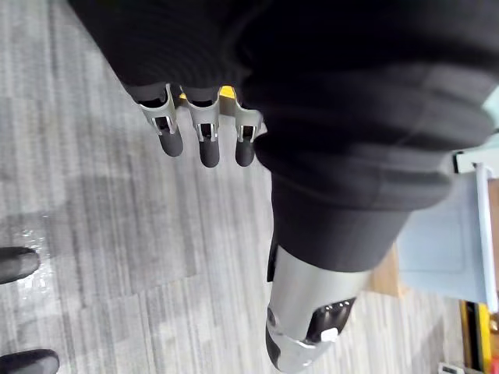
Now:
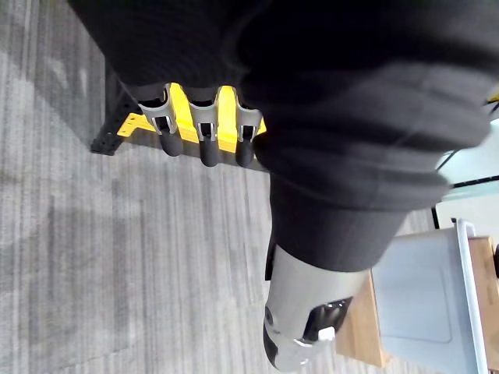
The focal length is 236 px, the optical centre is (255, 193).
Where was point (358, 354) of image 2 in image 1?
[377, 288]
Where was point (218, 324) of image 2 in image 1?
[261, 260]
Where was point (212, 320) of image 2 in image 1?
[256, 257]
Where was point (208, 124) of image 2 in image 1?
on the gripper
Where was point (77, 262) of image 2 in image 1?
[152, 210]
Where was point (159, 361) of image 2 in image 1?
[220, 285]
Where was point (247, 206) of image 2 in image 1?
hidden
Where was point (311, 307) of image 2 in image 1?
on the gripper
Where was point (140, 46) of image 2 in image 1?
on the gripper
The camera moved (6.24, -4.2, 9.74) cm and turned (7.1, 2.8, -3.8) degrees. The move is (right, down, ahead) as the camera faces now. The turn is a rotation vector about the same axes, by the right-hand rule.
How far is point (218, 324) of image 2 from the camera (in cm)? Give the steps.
Same point in image 1: (261, 260)
Lens distortion: small
Without the rotation = (261, 260) rotated by (-7.1, -2.8, 3.8) degrees = (244, 293)
Disparity in y = 293 - 324 = -31 px
Pixels from centre = 293 - 193 = 100 px
Depth = (focal length * move down - pixels from centre * move ahead) / disparity = (236 * (-4.2) - 100 * 9.74) / (-31) = (-991.2 - 974) / (-31) = -1965.2 / (-31) = 63.4 cm
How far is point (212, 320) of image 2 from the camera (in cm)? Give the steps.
Same point in image 1: (256, 257)
Lens distortion: small
Without the rotation = (256, 257) rotated by (-7.1, -2.8, 3.8) degrees = (239, 289)
Disparity in y = 289 - 320 = -31 px
Pixels from centre = 289 - 193 = 96 px
Depth = (focal length * move down - pixels from centre * move ahead) / disparity = (236 * (-4.2) - 96 * 9.74) / (-31) = (-991.2 - 935.04) / (-31) = -1926.24 / (-31) = 62.1 cm
